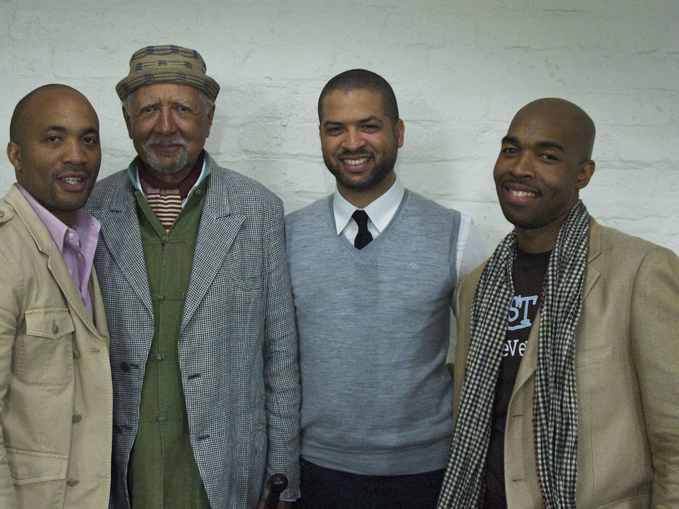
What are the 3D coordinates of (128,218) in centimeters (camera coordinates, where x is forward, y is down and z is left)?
(168, -9, 54)

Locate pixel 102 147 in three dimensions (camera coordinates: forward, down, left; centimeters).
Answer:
(214, -35, 77)

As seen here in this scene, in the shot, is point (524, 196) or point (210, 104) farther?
point (210, 104)

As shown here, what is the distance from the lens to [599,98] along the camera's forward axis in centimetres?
209

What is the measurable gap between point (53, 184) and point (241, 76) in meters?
0.83

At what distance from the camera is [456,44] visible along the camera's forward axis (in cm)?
208

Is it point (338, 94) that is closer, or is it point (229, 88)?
point (338, 94)

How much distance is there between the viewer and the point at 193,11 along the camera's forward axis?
6.86 ft

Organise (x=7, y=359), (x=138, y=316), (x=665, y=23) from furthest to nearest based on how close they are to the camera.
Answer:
(x=665, y=23) > (x=138, y=316) > (x=7, y=359)

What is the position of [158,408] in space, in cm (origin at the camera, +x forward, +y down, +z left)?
(163, 38, 44)

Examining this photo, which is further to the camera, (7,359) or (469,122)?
(469,122)

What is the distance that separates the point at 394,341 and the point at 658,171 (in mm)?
1042

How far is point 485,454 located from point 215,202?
2.97ft

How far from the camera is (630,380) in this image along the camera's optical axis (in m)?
1.36

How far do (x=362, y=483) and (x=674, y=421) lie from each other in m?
0.78

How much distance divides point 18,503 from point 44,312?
15.5 inches

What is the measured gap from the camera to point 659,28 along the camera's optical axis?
207 cm

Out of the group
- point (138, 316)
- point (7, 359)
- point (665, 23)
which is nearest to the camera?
point (7, 359)

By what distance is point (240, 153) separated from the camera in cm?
213

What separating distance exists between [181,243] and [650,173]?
1444 millimetres

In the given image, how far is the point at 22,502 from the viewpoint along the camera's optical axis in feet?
4.46

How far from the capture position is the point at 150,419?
162 cm

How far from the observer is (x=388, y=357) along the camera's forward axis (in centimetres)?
172
